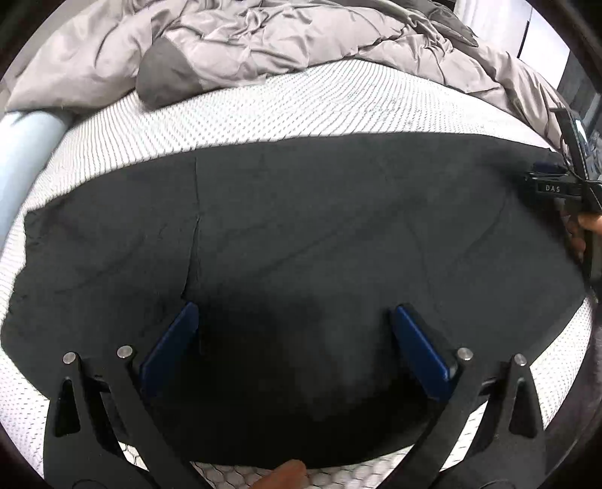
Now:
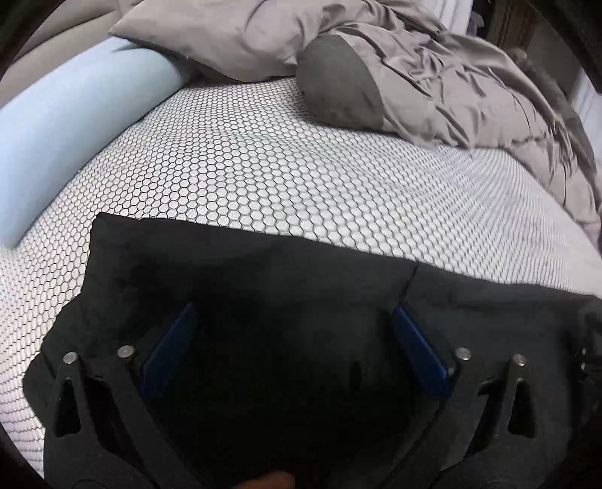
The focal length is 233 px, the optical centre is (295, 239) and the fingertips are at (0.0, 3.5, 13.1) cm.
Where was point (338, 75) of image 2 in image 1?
[157, 67]
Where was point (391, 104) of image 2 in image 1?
[203, 67]
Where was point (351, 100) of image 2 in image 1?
[170, 80]
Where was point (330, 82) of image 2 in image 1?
[151, 75]
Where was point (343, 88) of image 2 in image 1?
[160, 74]
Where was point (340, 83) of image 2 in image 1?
[158, 72]
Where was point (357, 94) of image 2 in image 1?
[172, 74]
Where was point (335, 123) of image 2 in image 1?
[167, 102]
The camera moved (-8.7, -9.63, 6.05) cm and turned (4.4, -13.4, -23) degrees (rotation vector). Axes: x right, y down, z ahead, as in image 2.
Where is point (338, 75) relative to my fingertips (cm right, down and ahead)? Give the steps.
Match in image 1: (157, 67)
Lens distortion: too large to triangulate
Estimated depth ≈ 23.2 cm
Right of the camera ≈ 5.4 cm
Down from the camera ≈ -20.3 cm
Offset = (right, down, depth) − fingertips = (5.4, -20.3, 23.2) − (0.0, 3.5, 13.1) = (5.4, -23.8, 10.1) cm
Between the fingers? no
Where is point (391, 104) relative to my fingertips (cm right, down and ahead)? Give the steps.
Match in image 1: (203, 67)
Lens distortion: too large to triangulate
Estimated depth ≈ 24.3 cm
Right of the camera ≈ 12.3 cm
Down from the camera ≈ -17.2 cm
Offset = (right, down, depth) − fingertips = (12.3, -17.2, 24.3) − (0.0, 3.5, 13.1) = (12.3, -20.7, 11.2) cm
Between the fingers? no
